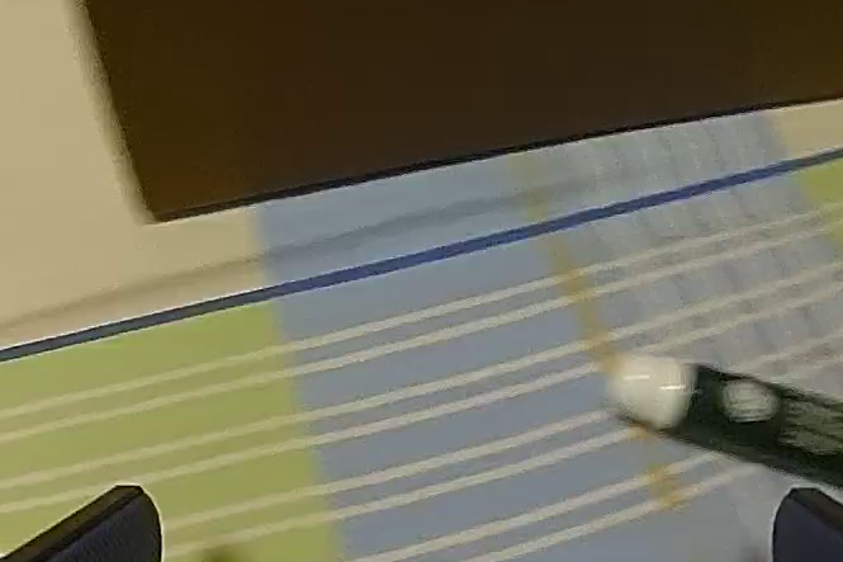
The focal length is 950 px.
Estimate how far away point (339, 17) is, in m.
0.191
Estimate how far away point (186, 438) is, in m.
0.199
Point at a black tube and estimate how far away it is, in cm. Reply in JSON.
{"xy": [790, 429], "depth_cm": 20.0}
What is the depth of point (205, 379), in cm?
20.7
